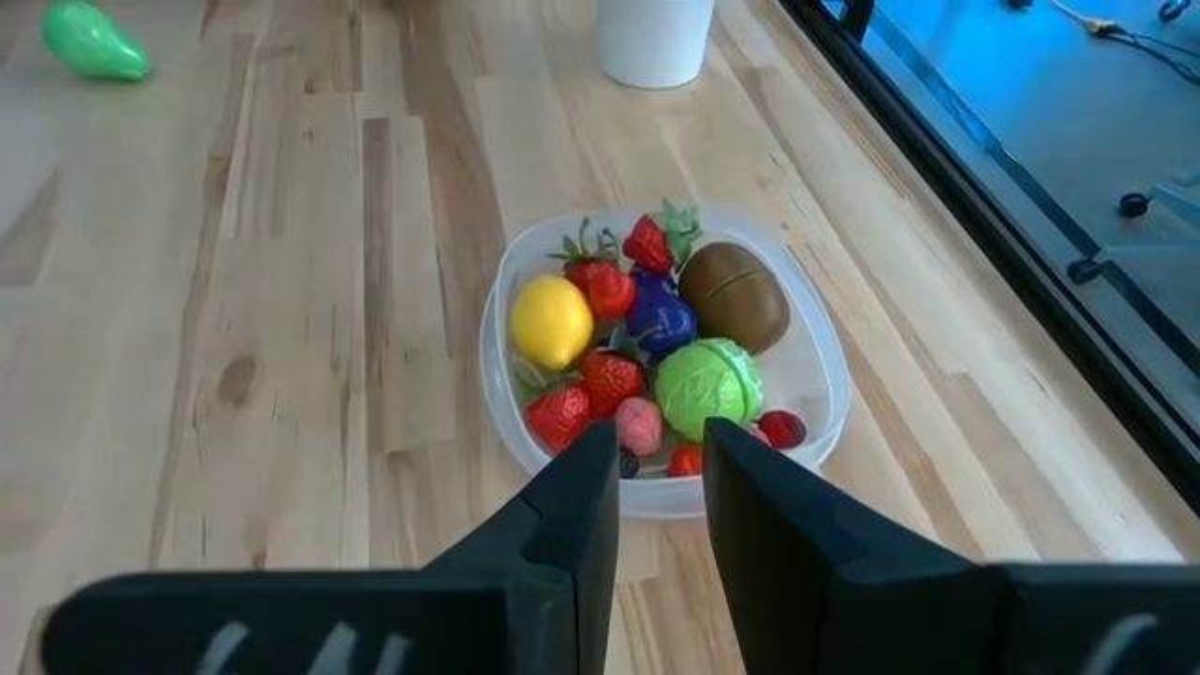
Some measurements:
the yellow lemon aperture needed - 4 cm
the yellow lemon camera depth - 30 cm
